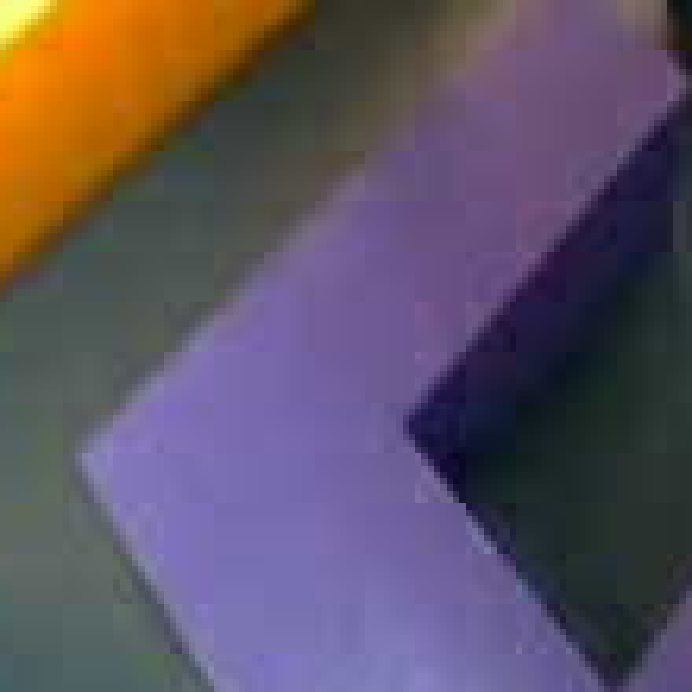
Say the depth of the surface at column 279, row 235. Report lengths in m. Return JSON.
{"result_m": 0.193}
Give the depth of the surface at column 594, row 279 relative to the camera. Report lengths in m. Return JSON.
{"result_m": 0.166}
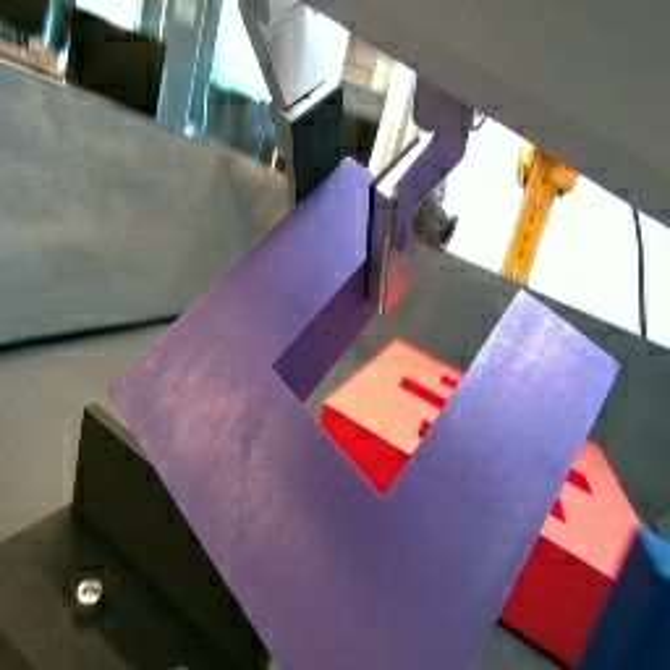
Say the depth of the surface at column 422, row 574. Report lengths in m. Return JSON.
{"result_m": 0.129}
Give the depth of the surface at column 404, row 176 relative to the camera. Report lengths in m. Return JSON.
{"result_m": 0.160}
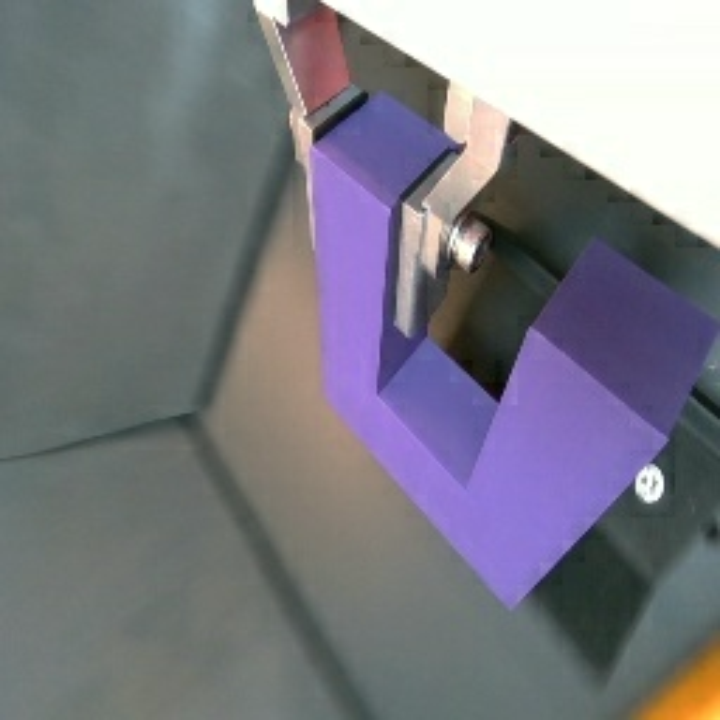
Say the depth of the surface at column 364, row 476. Report lengths in m. Return JSON.
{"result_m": 0.272}
Give the depth of the surface at column 527, row 473 relative to the camera. Report lengths in m. Return JSON.
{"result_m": 0.116}
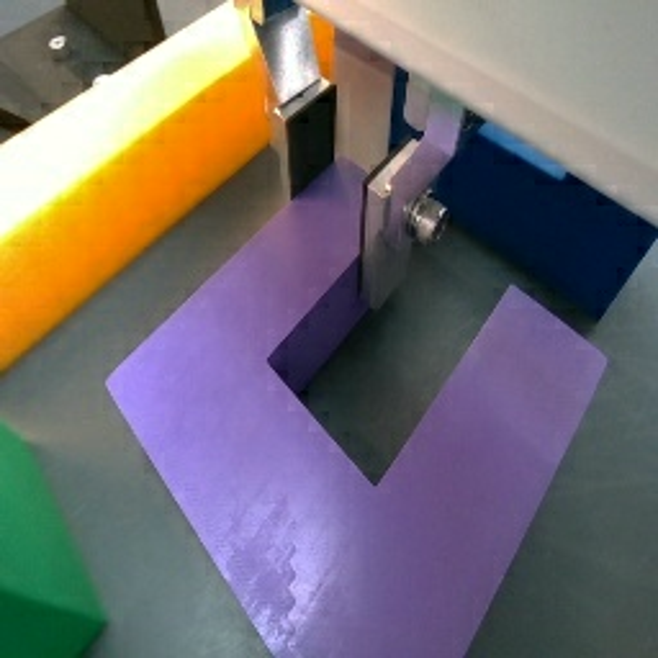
Say the depth of the surface at column 52, row 309. Report lengths in m. Return JSON.
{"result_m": 0.156}
Give the depth of the surface at column 479, row 62 relative to the camera. Report lengths in m. Return JSON.
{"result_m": 0.067}
